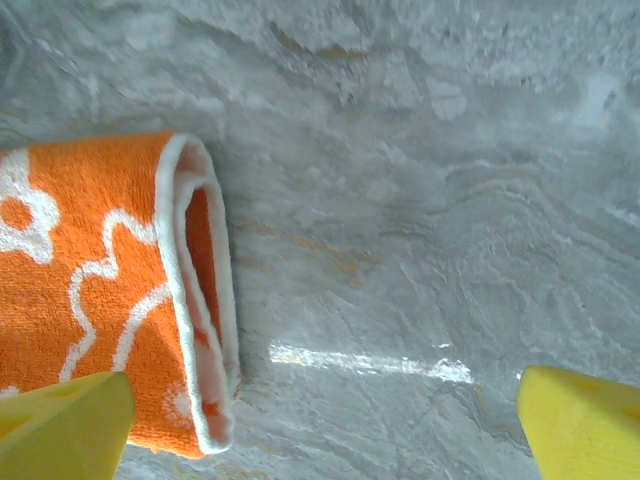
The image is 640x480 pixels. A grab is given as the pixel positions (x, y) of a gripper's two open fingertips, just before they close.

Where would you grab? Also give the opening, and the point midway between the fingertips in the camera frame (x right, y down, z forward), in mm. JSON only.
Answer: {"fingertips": [[165, 348], [223, 352]], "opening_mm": 25, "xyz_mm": [-48, 41, 146]}

